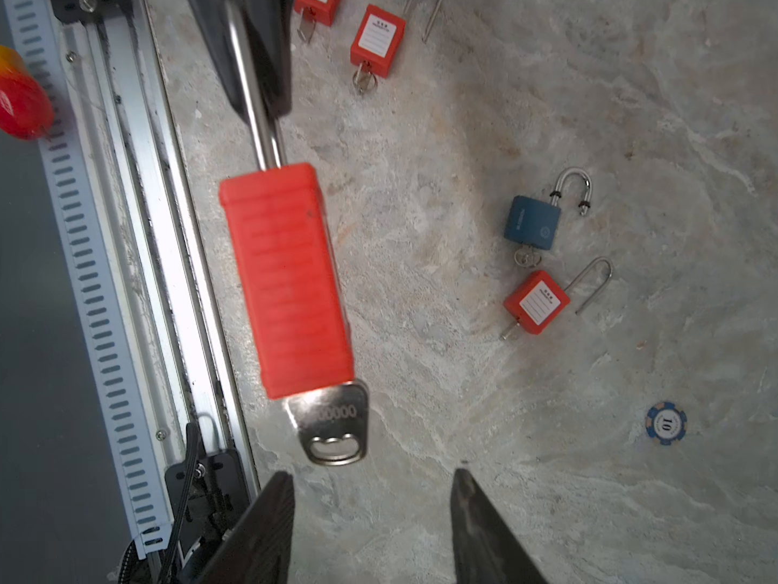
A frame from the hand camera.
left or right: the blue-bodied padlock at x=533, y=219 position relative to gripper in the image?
right
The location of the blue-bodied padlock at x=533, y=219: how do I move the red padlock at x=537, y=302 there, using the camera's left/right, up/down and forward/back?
0.002 metres left / 0.074 metres up / 0.003 metres forward
